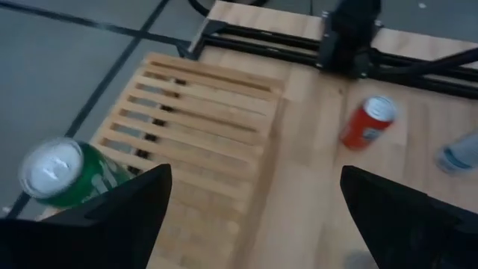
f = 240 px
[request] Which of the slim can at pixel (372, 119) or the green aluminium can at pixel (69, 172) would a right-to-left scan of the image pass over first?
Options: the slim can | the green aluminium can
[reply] the slim can
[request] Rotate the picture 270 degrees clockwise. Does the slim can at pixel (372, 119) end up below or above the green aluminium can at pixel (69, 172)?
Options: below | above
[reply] above
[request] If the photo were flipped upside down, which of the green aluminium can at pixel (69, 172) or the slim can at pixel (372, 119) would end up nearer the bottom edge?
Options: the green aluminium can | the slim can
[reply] the slim can
